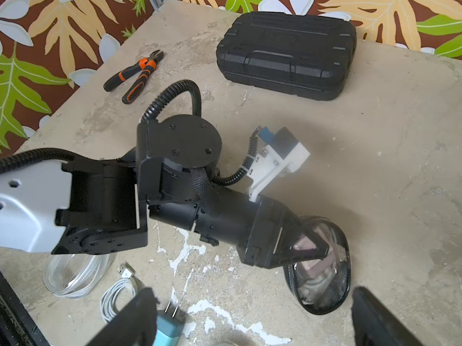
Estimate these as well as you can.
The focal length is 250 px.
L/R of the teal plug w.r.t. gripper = left
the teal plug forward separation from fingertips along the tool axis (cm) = 13.6
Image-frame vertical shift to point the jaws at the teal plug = down
